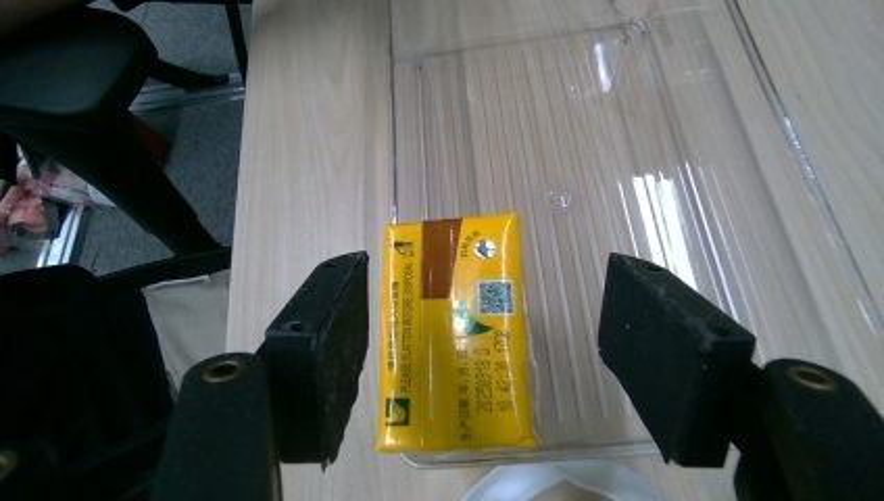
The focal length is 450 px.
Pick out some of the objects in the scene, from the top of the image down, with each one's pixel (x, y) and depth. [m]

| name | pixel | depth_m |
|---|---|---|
| black chair | [69, 80] | 0.289 |
| clear plastic tray | [605, 126] | 0.268 |
| yellow juice carton | [455, 351] | 0.117 |
| black chair | [86, 410] | 0.305 |

